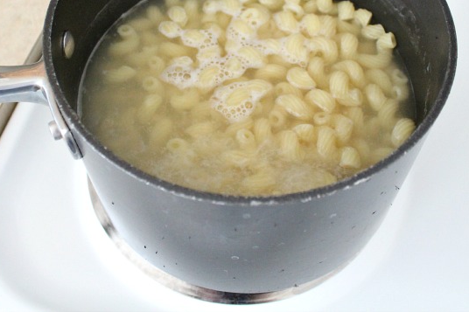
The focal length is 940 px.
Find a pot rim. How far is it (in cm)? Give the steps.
Pixel: (224, 197)
Edge pixels: (45, 68), (451, 82)
Apparent size = sqrt((451 - 45)**2 + (82 - 68)**2) = 406 px
Real size ~ 19.8 cm
Distance = focal length * real size / apparent size = 940 * 19.8 / 406 = 45.8 cm
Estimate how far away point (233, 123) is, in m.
0.582
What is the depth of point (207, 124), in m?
0.582
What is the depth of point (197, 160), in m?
0.562
